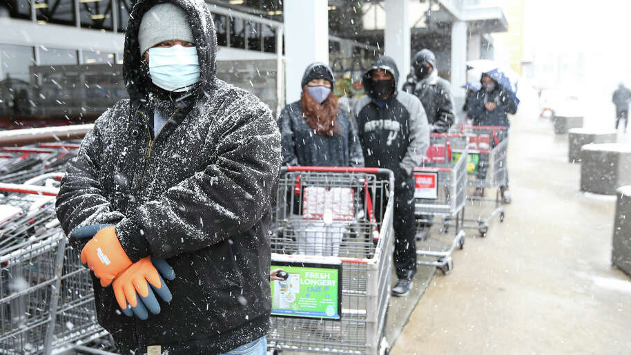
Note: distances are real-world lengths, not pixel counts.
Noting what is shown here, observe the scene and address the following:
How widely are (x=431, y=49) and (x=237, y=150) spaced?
34.0 m

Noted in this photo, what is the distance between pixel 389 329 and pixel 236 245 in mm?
2663

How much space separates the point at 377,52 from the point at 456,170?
80.9 ft

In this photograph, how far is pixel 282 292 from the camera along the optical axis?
2.74m

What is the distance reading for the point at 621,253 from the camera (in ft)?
17.2

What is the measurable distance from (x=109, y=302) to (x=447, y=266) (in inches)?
162

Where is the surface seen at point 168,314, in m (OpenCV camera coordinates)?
(-0.48, 0.45, 1.74)

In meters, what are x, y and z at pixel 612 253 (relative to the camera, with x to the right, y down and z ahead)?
(3.09, 0.80, 5.46)

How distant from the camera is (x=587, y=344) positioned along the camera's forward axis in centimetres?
382

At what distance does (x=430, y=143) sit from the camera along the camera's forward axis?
6739 mm

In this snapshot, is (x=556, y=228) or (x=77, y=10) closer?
(x=556, y=228)

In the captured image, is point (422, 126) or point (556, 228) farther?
point (556, 228)

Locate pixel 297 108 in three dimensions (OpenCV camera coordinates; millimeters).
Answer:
(-154, -585, 4443)

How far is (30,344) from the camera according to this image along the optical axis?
2895mm

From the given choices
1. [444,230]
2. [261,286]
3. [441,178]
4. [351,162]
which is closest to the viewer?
[261,286]

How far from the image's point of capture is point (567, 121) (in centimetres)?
1922

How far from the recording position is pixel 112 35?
13.5 meters

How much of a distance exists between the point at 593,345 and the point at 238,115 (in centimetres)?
339

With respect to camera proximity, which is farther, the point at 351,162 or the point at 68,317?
the point at 351,162

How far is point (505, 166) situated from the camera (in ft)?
25.5

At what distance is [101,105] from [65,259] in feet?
33.1

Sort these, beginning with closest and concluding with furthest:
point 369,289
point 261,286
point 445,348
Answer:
1. point 261,286
2. point 369,289
3. point 445,348

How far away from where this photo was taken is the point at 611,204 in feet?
26.9
